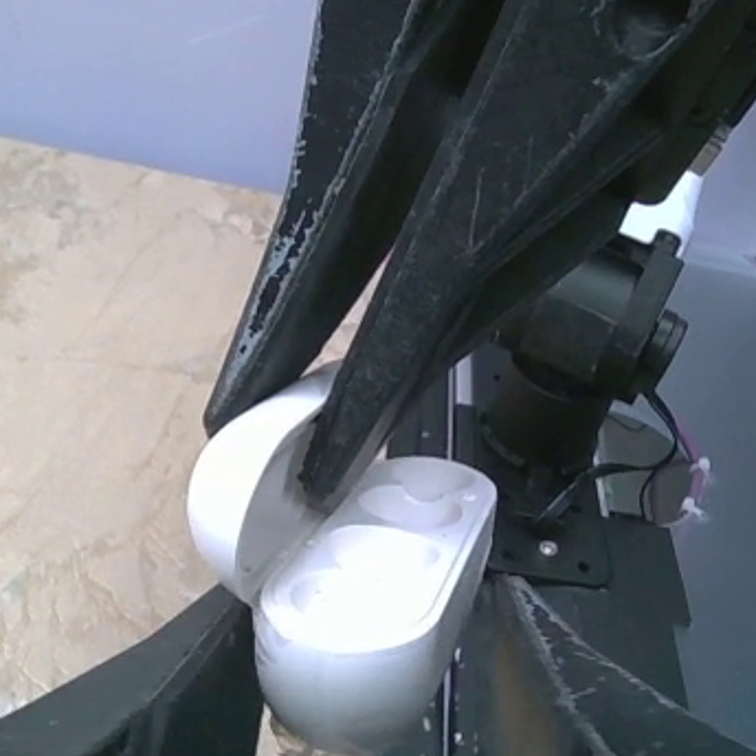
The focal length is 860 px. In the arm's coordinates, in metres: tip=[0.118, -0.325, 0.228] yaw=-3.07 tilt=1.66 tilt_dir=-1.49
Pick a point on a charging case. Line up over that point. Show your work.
Charging case: pixel (359, 594)
Spot straight below the gripper: (377, 594)
Error right in the image ≈ -0.006 m
Error up in the image ≈ -0.021 m
Image right, in the arm's axes = (cos(yaw), sin(yaw)) = (cos(-3.07), sin(-3.07)) = (-0.997, -0.072)
Image up, in the arm's axes = (-sin(yaw), cos(yaw)) = (0.072, -0.997)
Move = error right × image right + error up × image up = -0.006 × (-0.997, -0.072) + (-0.021) × (0.072, -0.997) = (0.004, 0.021) m
New position = tip + move = (0.118, -0.325) + (0.004, 0.021) = (0.122, -0.304) m
Length of the move = √(0.004² + 0.021²) = 0.021 m
Already lined up (within 0.02 m)? 0.021 ≥ 0.02, so no
